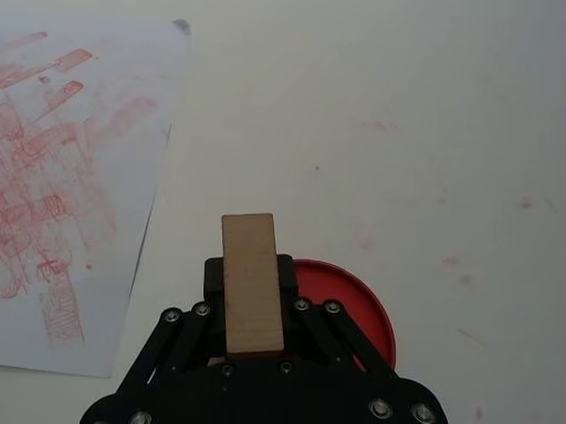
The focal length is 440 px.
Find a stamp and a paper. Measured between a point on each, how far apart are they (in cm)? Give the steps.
Stamp: pixel (250, 281), depth ≈ 14.2 cm
Paper: pixel (8, 138), depth ≈ 21.5 cm
Offset across the image ≈ 12.9 cm
Depth offset = 21.5 − 14.2 = 7.3 cm
Straight-line distance = √(offset across the image² + depth offset²) = √(12.9² + 7.3²) = 14.8 cm
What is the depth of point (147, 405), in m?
0.101
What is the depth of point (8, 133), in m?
0.217
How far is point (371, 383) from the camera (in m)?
0.106
